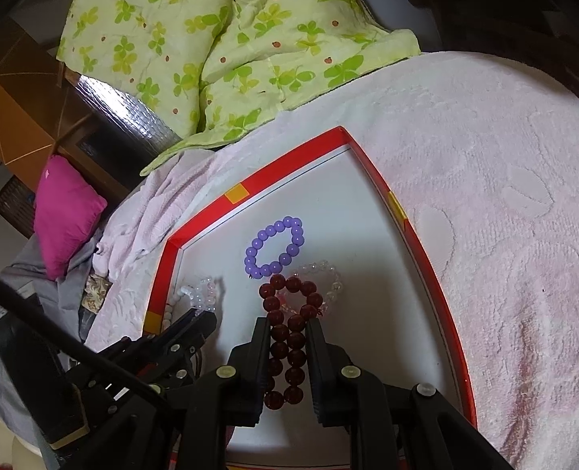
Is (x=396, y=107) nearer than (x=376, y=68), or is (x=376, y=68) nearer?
(x=396, y=107)

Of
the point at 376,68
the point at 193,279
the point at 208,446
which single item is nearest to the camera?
the point at 208,446

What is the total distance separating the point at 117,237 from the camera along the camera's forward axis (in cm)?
50.0

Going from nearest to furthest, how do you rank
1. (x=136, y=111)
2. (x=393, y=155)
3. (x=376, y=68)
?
(x=393, y=155) < (x=376, y=68) < (x=136, y=111)

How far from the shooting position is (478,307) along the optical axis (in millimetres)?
105

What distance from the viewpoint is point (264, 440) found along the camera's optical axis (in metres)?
0.12

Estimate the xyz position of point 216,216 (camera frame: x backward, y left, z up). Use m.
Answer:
(-0.293, 0.088, 0.024)

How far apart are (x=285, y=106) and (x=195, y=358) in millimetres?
462

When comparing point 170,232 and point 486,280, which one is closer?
point 486,280

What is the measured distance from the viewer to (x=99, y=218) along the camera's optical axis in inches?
25.14

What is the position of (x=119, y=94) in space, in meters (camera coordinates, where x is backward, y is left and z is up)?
(-0.676, 0.648, 0.570)

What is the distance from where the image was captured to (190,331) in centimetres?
16.0

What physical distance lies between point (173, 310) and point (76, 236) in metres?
0.66

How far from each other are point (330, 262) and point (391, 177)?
9.4 centimetres

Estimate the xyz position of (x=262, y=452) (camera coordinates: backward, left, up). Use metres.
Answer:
(-0.110, 0.016, -0.136)

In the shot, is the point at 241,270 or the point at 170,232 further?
the point at 170,232

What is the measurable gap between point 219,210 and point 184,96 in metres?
0.56

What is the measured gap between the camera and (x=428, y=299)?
120 mm

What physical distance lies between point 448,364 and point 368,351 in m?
0.05

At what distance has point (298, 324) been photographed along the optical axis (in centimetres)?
11.5

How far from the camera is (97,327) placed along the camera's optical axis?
1.446ft

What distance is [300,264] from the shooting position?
184mm

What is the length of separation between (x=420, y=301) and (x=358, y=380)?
0.08 meters
